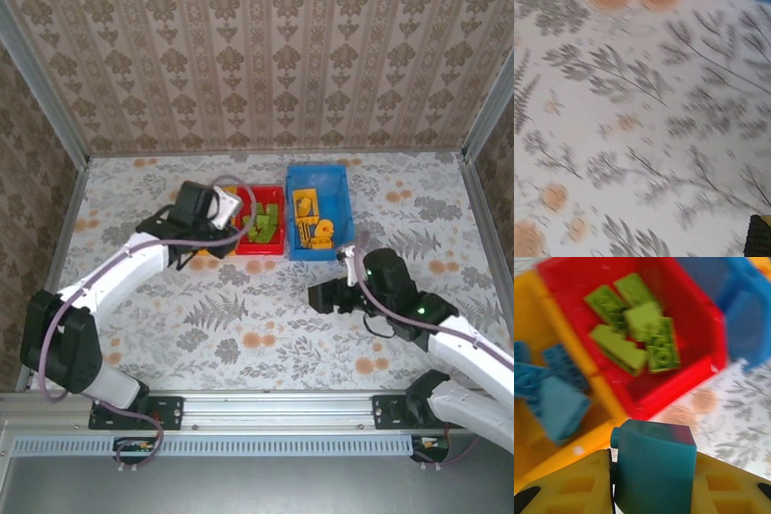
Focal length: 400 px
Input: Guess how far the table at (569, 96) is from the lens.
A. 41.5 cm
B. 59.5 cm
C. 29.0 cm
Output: C. 29.0 cm
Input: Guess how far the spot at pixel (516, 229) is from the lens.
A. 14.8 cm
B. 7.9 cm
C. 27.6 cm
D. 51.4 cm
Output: C. 27.6 cm
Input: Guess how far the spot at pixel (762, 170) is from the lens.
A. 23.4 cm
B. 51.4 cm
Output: A. 23.4 cm
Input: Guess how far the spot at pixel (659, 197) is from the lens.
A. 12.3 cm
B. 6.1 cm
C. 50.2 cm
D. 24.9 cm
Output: D. 24.9 cm
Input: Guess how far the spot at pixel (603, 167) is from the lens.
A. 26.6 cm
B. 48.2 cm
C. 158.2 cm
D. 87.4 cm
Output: A. 26.6 cm
